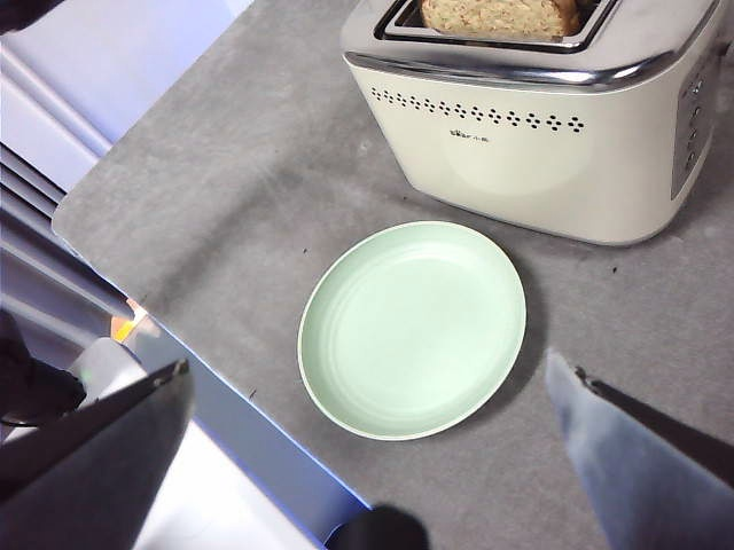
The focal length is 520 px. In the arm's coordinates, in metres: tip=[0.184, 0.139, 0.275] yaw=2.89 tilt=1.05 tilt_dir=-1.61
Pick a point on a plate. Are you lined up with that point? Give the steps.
Plate: pixel (414, 327)
Going straight down, the gripper lands at: (512, 546)
Gap right in the picture: about -0.055 m
Gap up in the picture: about 0.170 m
Picture right, in the arm's axes = (cos(yaw), sin(yaw)) = (cos(2.89), sin(2.89)) = (-0.969, 0.249)
Picture up, in the arm's axes = (-sin(yaw), cos(yaw)) = (-0.249, -0.969)
Move = gap right * picture right + gap up * picture up = -0.055 * (-0.969, 0.249) + 0.170 * (-0.249, -0.969) = (0.011, -0.178) m
Goal = tip + move = (0.184, 0.139) + (0.011, -0.178) = (0.195, -0.039) m
Distance to move = sqrt(0.011^2 + (-0.178)^2) = 0.178 m
Lined up (within 0.02 m)? 0.178 >= 0.02, so no
